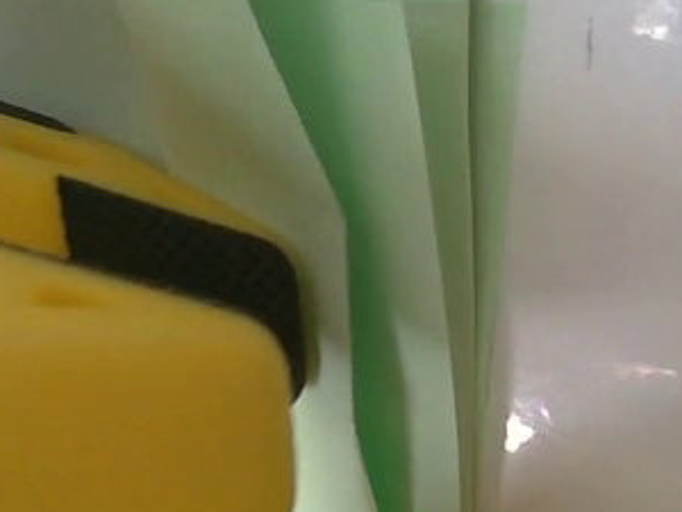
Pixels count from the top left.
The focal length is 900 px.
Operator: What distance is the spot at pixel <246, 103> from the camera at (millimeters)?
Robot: 85
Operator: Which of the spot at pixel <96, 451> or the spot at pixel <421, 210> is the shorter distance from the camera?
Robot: spot at pixel <96, 451>
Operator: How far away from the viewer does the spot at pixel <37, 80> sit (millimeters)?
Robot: 115
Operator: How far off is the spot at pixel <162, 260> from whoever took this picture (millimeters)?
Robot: 79
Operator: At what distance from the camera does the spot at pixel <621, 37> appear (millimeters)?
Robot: 65
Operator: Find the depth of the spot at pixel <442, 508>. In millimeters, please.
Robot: 81
